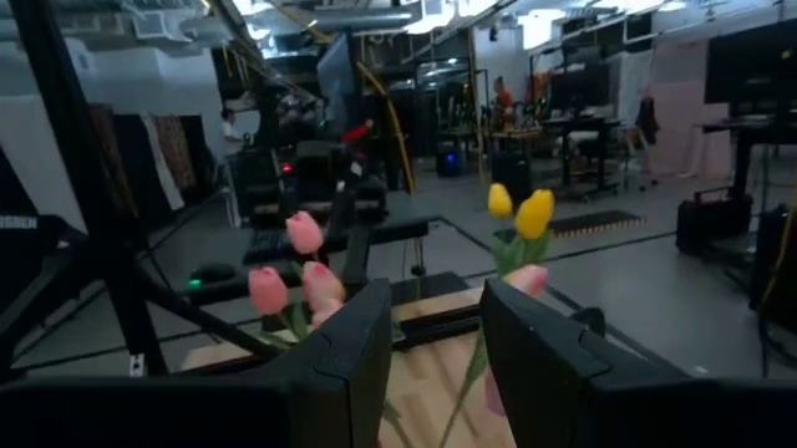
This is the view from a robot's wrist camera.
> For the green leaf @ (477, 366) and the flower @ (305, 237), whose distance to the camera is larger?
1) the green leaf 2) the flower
2) the flower
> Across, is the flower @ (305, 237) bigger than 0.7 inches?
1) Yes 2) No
1) Yes
